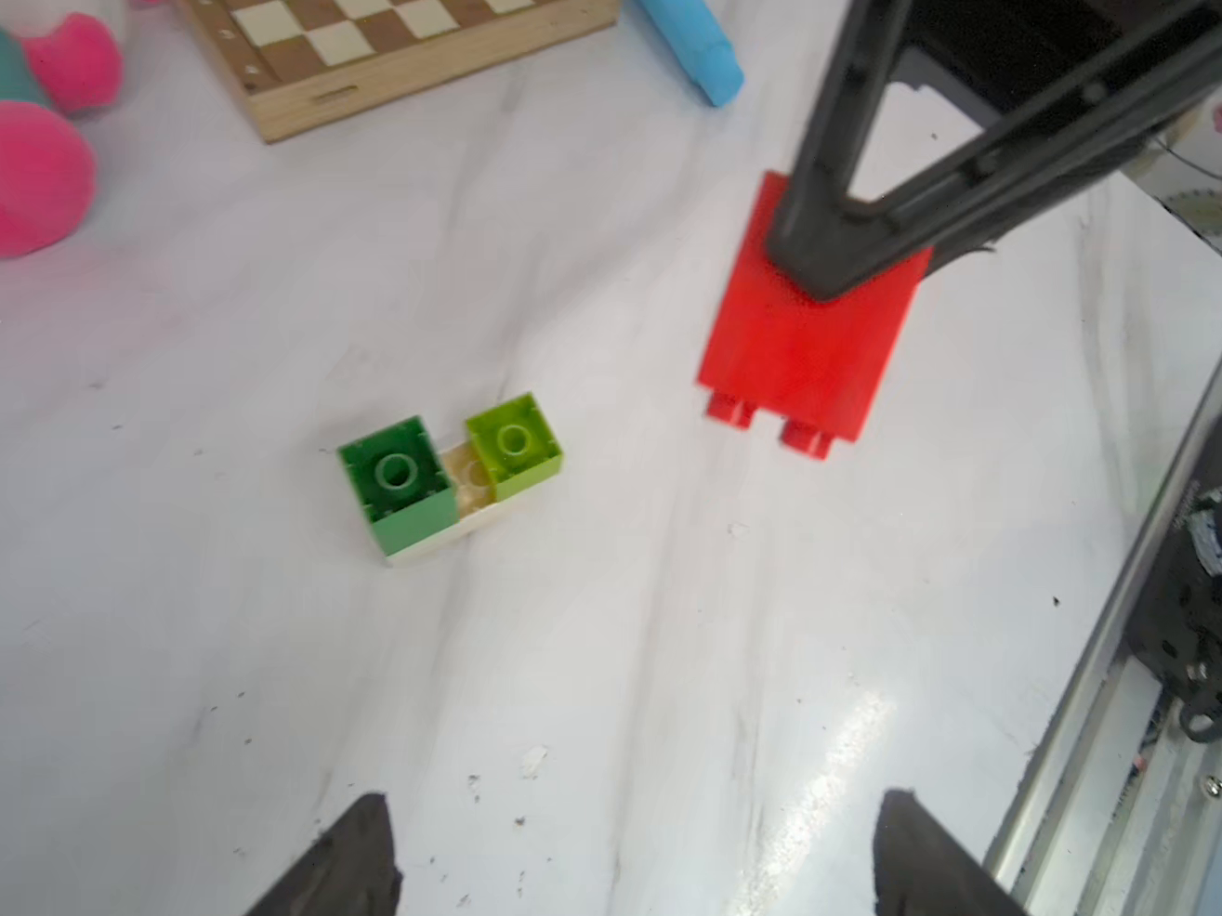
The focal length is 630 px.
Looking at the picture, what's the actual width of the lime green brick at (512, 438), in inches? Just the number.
1.2

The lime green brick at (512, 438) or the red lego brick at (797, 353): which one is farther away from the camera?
lime green brick

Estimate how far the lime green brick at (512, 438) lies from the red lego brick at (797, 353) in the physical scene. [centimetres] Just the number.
17.2

